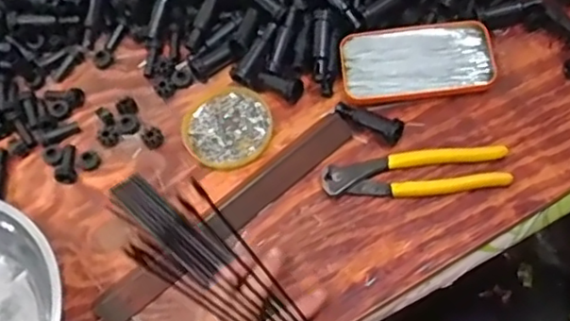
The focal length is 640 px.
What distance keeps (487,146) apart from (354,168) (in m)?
0.122

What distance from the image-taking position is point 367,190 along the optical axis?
565 millimetres

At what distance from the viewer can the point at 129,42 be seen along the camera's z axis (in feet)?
2.279

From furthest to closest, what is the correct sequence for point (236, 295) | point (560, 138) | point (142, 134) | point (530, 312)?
1. point (530, 312)
2. point (142, 134)
3. point (560, 138)
4. point (236, 295)

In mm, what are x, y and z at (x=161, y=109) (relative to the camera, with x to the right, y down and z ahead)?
(-121, -50, 659)

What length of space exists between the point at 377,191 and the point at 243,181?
124 mm

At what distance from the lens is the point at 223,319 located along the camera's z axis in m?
0.492

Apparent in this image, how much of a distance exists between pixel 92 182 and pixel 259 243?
17.2 centimetres

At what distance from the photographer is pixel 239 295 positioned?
0.503 metres

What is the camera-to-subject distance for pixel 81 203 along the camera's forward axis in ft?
1.996

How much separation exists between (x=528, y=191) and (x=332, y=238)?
17.9cm

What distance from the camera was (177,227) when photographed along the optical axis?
572 mm

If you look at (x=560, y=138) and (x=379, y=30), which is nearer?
(x=560, y=138)

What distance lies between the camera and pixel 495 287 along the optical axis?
1253 mm

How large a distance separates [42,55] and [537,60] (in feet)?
1.633

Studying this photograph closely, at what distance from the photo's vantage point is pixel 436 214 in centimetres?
55.1

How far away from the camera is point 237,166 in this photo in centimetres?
60.3

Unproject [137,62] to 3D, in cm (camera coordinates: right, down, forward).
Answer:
(-15.1, -10.0, 68.8)

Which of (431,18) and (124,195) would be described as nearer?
(124,195)

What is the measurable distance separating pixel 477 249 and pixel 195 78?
0.322 meters

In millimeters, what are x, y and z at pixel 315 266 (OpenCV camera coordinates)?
(27, 91, 544)

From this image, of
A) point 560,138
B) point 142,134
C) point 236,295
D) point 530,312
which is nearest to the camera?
point 236,295

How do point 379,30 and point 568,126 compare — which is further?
point 379,30
